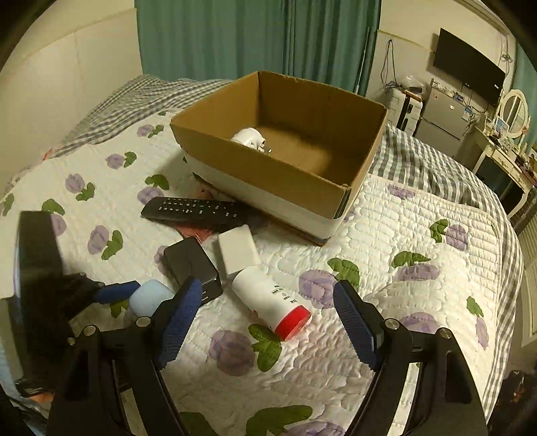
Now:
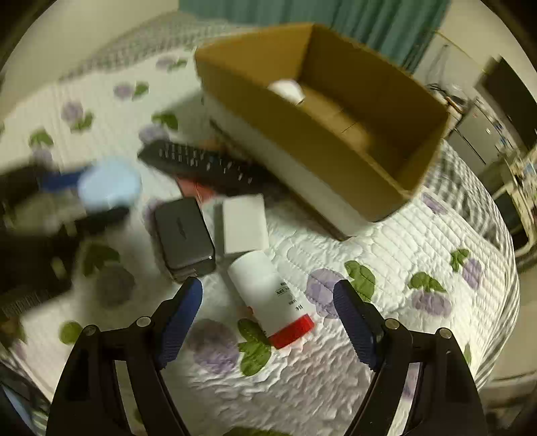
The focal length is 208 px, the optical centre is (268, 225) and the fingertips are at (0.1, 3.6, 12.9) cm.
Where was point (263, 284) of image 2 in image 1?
[260, 289]
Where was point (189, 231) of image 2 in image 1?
[195, 263]
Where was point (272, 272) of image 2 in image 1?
[266, 279]
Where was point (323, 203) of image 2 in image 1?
[295, 218]
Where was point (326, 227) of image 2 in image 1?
[305, 237]
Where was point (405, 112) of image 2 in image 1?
[350, 124]
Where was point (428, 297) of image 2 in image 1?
[413, 269]
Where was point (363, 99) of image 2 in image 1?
[315, 124]
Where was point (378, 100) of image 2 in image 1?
[326, 121]
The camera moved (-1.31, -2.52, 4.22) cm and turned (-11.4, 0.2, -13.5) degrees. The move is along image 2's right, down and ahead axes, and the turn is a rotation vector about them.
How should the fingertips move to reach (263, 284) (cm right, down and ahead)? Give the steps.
Same point in image 1: (260, 289)
Lens distortion: small
Without the rotation = (260, 289) rotated by (11.4, -0.2, 13.5) degrees = (250, 243)
Parallax in y = 243 - 284 = -41 px
Pixels from centre = 243 - 225 = 18 px
Depth = (focal length * move down - pixels from centre * move ahead) / parallax = (208 * (-2.52) - 18 * 4.22) / (-41) = (-524.16 - 75.96) / (-41) = -600.12 / (-41) = 14.6 cm
Right of the camera ~ -0.4 cm
Down from the camera ~ 4.3 cm
From the fingertips = (right, down, depth) - fingertips = (-0.4, 4.3, 14.6) - (0.1, 3.6, 12.9) = (-0.5, 0.7, 1.7) cm
Is that point where the fingertips would close? maybe
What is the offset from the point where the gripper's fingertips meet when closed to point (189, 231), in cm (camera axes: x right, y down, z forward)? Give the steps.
Same point in image 1: (195, 263)
Lens distortion: small
Without the rotation = (195, 263) rotated by (11.4, -0.2, 13.5) degrees = (193, 204)
Parallax in y = 204 - 231 = -27 px
Pixels from centre = 204 - 225 = -21 px
Depth = (focal length * move down - pixels from centre * move ahead) / parallax = (208 * (-2.52) - (-21) * 4.22) / (-27) = (-524.16 - (-88.62)) / (-27) = -435.54 / (-27) = 16.1 cm
Right of the camera ~ -6.5 cm
Down from the camera ~ 0.5 cm
From the fingertips = (right, down, depth) - fingertips = (-6.5, 0.5, 16.1) - (0.1, 3.6, 12.9) = (-6.6, -3.1, 3.2) cm
Is that point where the fingertips would close? no
